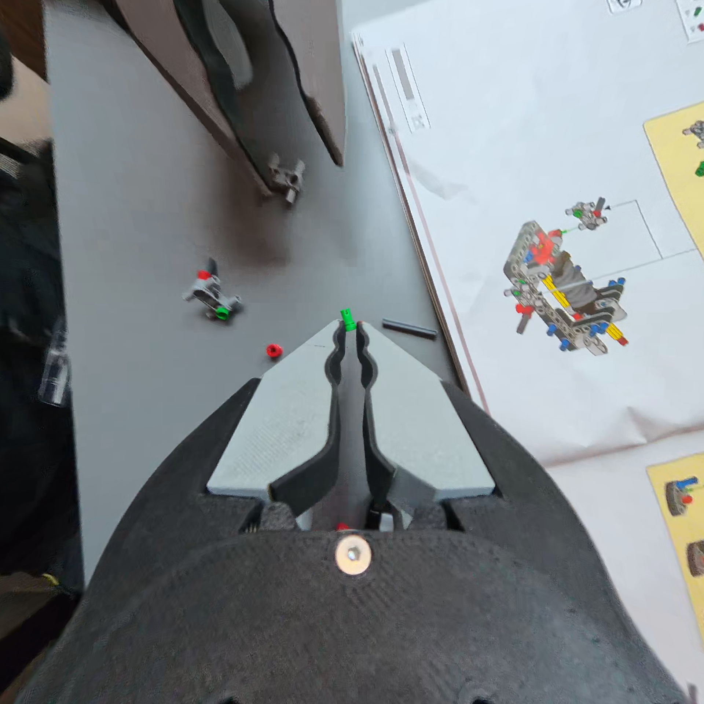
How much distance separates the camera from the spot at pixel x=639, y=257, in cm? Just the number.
15.4

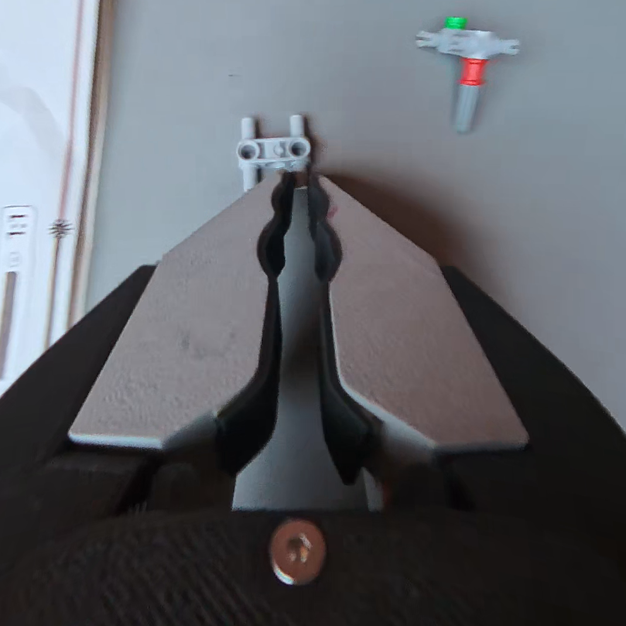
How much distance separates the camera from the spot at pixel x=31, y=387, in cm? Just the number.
7.4

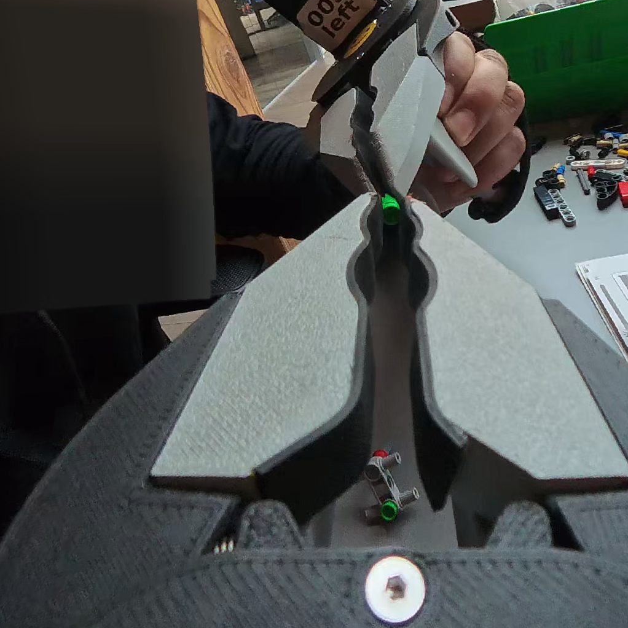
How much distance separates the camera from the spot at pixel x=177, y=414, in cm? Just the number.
7.9

